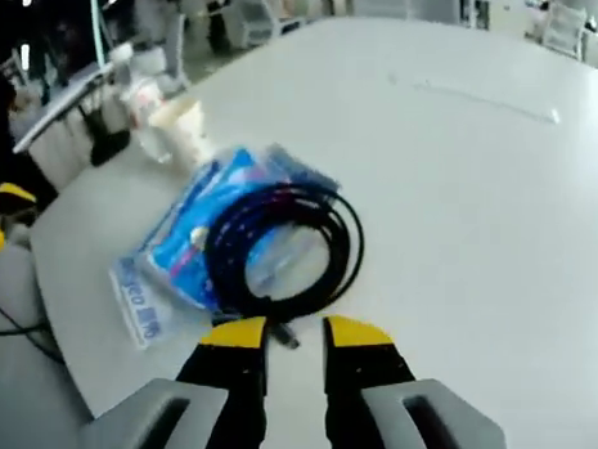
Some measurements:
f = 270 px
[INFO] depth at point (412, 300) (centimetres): 17
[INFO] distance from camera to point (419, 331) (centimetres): 16
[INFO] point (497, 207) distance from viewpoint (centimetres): 20
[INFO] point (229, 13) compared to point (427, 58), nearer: point (427, 58)
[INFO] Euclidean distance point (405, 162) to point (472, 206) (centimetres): 8
